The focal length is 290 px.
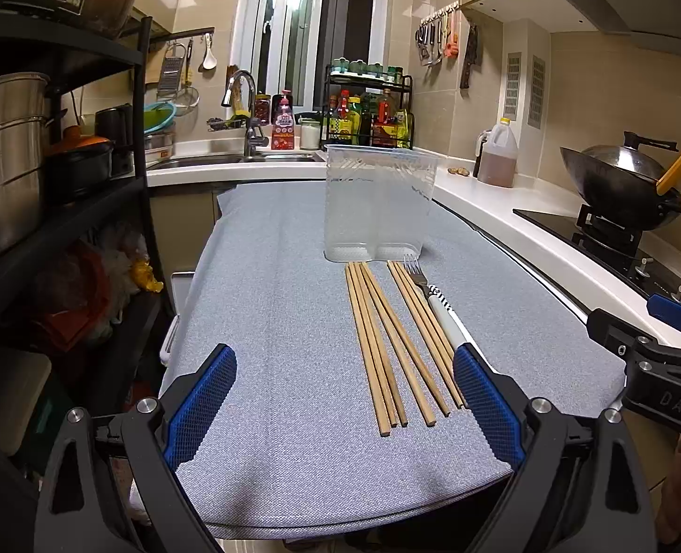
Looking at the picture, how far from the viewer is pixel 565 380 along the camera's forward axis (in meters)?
0.207

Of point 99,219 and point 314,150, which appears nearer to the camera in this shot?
point 99,219

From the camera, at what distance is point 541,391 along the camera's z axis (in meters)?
0.201

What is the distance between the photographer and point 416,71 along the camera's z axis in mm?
1064

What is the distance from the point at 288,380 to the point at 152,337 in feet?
2.442

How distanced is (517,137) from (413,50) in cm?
69.2

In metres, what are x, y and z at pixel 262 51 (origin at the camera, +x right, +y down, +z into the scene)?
(-0.405, -1.130, 1.085)

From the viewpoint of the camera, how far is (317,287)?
33.4 centimetres

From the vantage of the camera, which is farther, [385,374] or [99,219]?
[99,219]

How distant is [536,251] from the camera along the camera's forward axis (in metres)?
0.384

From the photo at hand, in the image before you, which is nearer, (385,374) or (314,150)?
(385,374)

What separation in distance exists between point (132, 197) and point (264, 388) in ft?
2.397

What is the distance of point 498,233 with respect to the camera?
0.474 metres

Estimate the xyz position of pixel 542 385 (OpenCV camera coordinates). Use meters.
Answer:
(0.188, 0.104, 0.207)

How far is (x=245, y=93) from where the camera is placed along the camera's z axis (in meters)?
1.136

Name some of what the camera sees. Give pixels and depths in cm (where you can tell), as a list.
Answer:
- black shelf rack (86, 211)
- clear plastic two-part holder (378, 204)
- fork (418, 275): 37.6 cm
- grey mat (275, 317): 28.0 cm

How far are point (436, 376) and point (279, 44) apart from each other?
1.553 metres

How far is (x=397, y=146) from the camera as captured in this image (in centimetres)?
120.5
